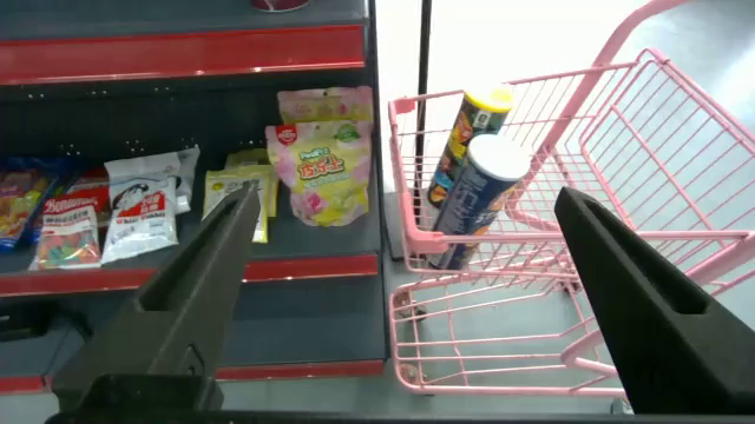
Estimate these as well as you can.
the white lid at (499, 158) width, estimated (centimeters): 6.5
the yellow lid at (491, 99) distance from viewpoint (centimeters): 48.3
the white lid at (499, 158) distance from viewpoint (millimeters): 410
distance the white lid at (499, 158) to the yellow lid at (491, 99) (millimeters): 112
